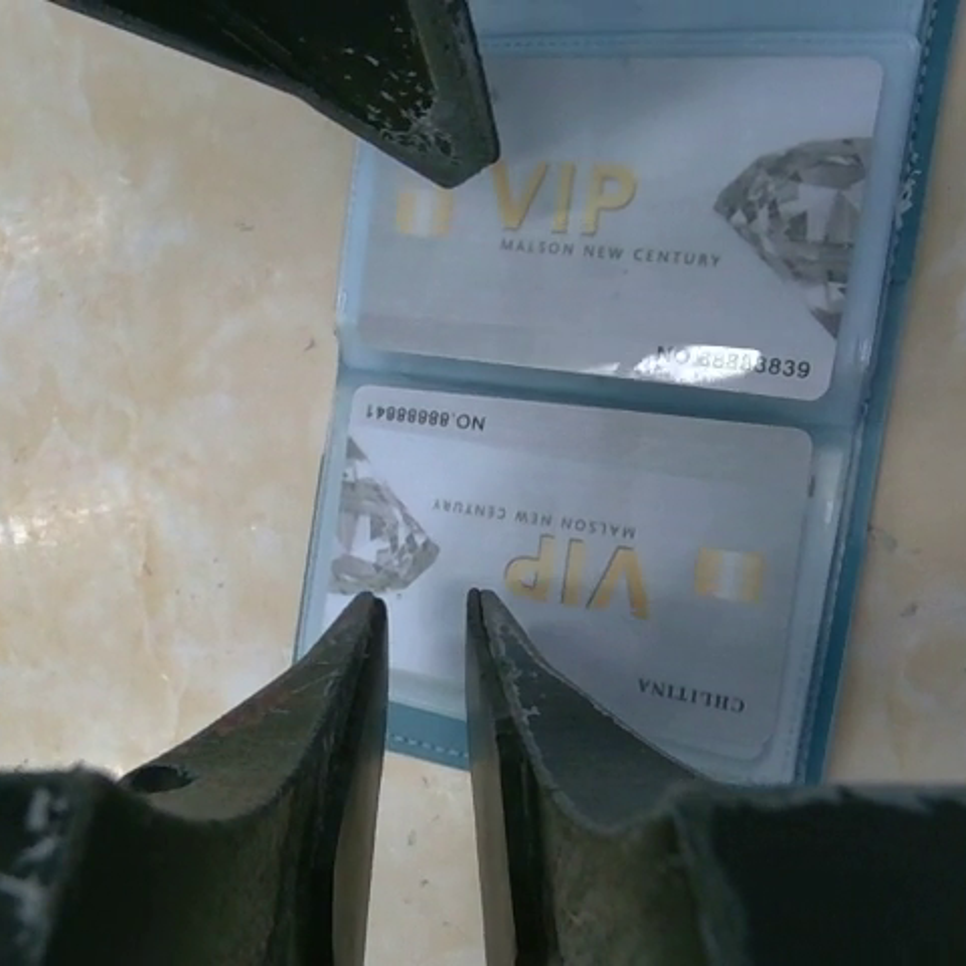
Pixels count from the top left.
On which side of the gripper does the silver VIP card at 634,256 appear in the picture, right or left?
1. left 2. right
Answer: 2
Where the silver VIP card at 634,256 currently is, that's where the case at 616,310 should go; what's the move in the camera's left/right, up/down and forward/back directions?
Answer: 0.3 centimetres to the right, 0.9 centimetres up, 0.2 centimetres back
